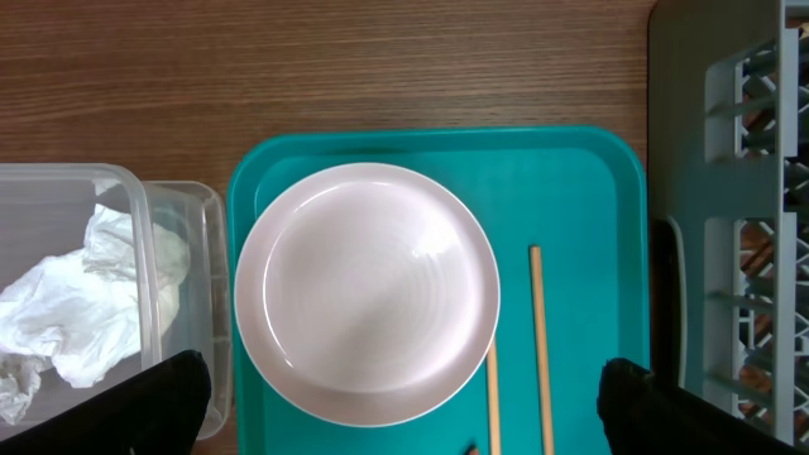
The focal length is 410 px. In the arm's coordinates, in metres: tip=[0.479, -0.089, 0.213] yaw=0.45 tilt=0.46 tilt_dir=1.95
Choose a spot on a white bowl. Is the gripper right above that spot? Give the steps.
White bowl: at (369, 282)
Where the gripper would land: (394, 273)
Error right in the image: about -0.018 m
Error up in the image: about -0.007 m
Image right, in the arm's axes = (cos(yaw), sin(yaw)) = (cos(0.45), sin(0.45)) = (0.900, 0.435)
Image up, in the arm's axes = (-sin(yaw), cos(yaw)) = (-0.435, 0.900)
Move = error right * image right + error up * image up = -0.018 * (0.900, 0.435) + (-0.007) * (-0.435, 0.900) = (-0.013, -0.014) m
Target = tip + move = (0.479, -0.089) + (-0.013, -0.014) = (0.466, -0.103) m
Length of the move = sqrt((-0.013)^2 + (-0.014)^2) = 0.019 m
Lined up (within 0.02 m)? 0.019 < 0.02, so yes
